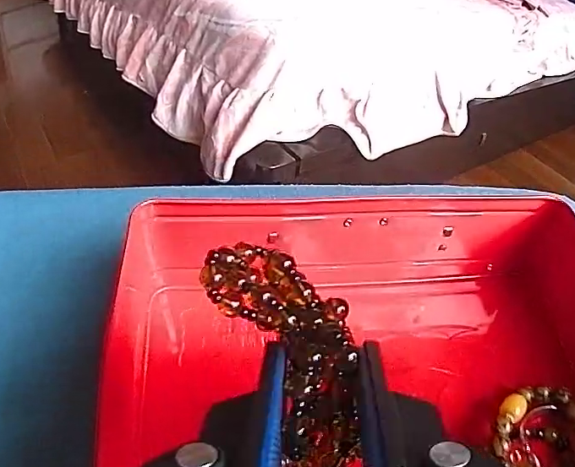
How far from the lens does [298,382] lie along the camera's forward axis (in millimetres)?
115

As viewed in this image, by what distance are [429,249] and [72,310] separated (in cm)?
21.0

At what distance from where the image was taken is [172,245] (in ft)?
0.889

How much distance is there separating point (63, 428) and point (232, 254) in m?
0.155

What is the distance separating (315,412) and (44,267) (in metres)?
0.246

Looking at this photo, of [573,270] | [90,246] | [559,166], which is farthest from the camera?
[559,166]

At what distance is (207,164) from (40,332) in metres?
0.653

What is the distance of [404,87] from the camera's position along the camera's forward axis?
941 mm

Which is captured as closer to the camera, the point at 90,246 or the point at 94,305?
the point at 94,305

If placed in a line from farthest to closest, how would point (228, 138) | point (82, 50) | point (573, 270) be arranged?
point (82, 50) → point (228, 138) → point (573, 270)

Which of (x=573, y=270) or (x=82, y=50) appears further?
(x=82, y=50)

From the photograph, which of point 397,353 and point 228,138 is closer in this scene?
point 397,353

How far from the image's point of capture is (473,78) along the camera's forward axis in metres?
1.059

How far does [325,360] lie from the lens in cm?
11.7

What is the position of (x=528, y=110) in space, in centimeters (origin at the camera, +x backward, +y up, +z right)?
(-128.2, 33.7, 65.3)

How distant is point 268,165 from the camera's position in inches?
33.27

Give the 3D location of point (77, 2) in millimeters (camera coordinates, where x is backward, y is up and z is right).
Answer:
(-1498, 754, -705)

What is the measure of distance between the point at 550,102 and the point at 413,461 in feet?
4.996

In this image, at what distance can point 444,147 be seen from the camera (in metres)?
1.140

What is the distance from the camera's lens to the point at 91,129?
1428 mm

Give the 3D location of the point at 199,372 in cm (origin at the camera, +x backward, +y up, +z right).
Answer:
(-25.6, -7.1, -4.5)

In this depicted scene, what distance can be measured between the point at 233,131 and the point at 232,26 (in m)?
0.187

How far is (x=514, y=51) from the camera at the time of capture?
44.04 inches
